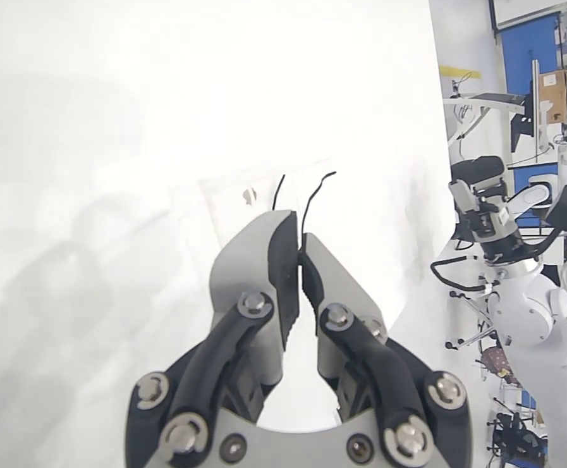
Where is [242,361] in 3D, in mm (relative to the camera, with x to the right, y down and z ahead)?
(-11, 35, 83)

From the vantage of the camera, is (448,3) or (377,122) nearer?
(377,122)

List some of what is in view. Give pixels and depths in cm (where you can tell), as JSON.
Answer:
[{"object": "tie", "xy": [306, 212]}, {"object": "sheet", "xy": [231, 206], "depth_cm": 22.1}]

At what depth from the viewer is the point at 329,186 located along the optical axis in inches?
12.30

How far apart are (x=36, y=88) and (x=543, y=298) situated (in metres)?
0.588

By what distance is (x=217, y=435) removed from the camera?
0.061 m

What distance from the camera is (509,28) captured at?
14.707 ft

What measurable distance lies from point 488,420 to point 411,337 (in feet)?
9.784

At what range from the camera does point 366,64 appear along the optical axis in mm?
377

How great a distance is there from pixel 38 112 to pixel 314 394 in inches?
11.49

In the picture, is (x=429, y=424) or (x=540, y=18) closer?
(x=429, y=424)

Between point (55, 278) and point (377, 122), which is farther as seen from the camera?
point (377, 122)

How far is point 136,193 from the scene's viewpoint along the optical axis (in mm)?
172

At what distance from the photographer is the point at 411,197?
1.570 ft

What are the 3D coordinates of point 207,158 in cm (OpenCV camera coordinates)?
(-5.1, -5.1, 20.7)

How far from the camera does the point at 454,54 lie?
10.049 feet

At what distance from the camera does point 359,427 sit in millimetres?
61

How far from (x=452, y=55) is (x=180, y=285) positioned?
12.771ft
